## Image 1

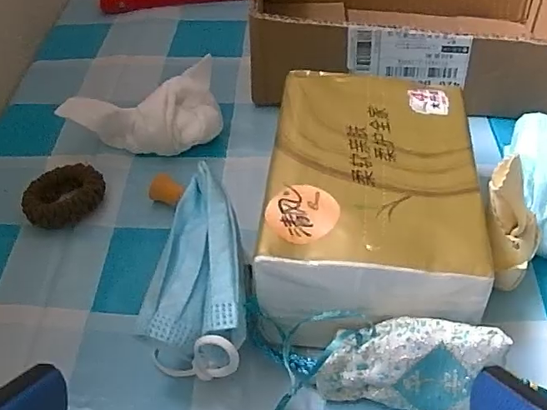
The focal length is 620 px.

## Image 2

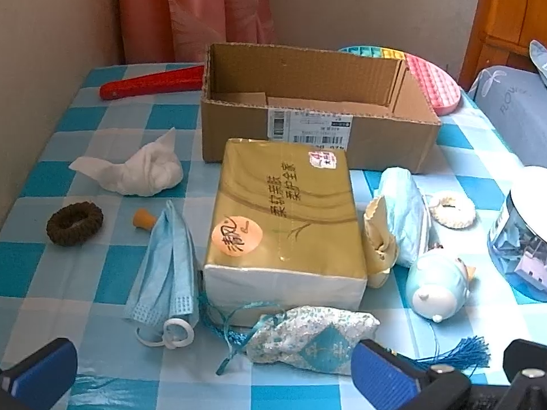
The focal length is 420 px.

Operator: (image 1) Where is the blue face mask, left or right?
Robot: left
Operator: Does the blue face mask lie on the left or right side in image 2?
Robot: left
